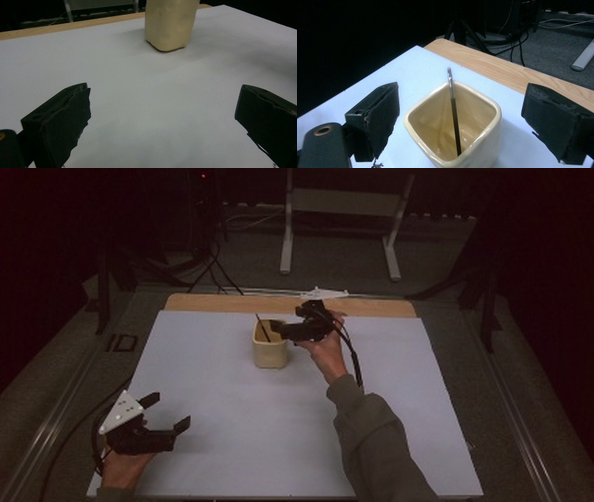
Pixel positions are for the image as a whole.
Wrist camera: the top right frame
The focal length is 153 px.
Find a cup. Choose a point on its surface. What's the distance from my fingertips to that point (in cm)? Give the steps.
Where the fingertips would meet: at (457, 92), depth ≈ 11.2 cm
Cup: at (473, 142), depth ≈ 13.2 cm
Ahead = object depth - fingertip depth = 13.2 - 11.2 = 2.0 cm
Right of the fingertips ≈ 1.6 cm
Down from the fingertips ≈ 4.4 cm
Distance = √(ahead² + right² + down²) = √(2.0² + 1.6² + 4.4²) = 5.1 cm
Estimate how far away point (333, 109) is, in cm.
36.2
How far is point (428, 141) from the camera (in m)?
0.212
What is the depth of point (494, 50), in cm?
146.6
